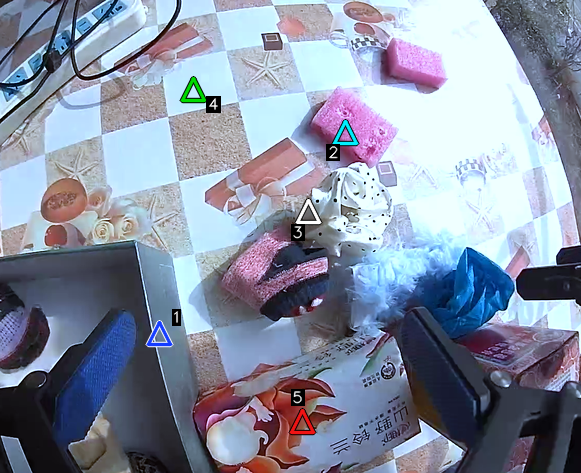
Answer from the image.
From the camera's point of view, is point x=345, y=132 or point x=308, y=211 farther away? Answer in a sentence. Ranking point x=308, y=211 and point x=345, y=132 by depth, the farther comes out as point x=345, y=132.
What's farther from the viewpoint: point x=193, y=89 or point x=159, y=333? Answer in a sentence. Seen from the camera, of point x=193, y=89 and point x=159, y=333 the further one is point x=193, y=89.
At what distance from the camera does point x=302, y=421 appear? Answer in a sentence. The estimated depth of point x=302, y=421 from the camera is 7.5 inches.
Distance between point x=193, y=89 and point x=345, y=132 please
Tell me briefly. Straight-line distance, point x=193, y=89 to point x=345, y=132: 5.7 inches.
